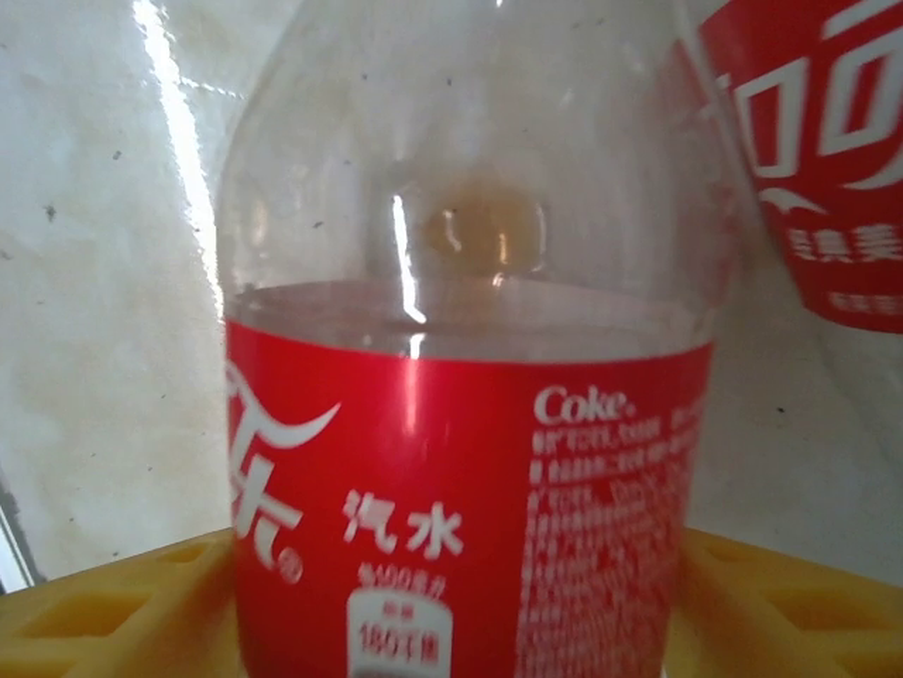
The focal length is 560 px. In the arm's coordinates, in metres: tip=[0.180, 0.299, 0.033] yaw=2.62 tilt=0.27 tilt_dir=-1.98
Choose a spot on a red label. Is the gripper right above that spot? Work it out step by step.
Red label: pixel (446, 516)
Going straight down, the gripper lands at: (457, 496)
Gap right in the picture: about 0.001 m
Gap up in the picture: about 0.025 m, ignoring height (the point only appears below the landing spot because of the viewpoint)
Picture right, in the arm's axes = (cos(yaw), sin(yaw)) = (cos(2.62), sin(2.62)) = (-0.867, 0.498)
Picture up, in the arm's axes = (-sin(yaw), cos(yaw)) = (-0.498, -0.867)
Move = gap right * picture right + gap up * picture up = 0.001 * (-0.867, 0.498) + 0.025 * (-0.498, -0.867) = (-0.013, -0.021) m
Target = tip + move = (0.180, 0.299) + (-0.013, -0.021) = (0.167, 0.278) m
Length of the move = sqrt((-0.013)^2 + (-0.021)^2) = 0.025 m
Lined up (within 0.02 m)? 0.025 >= 0.02, so no
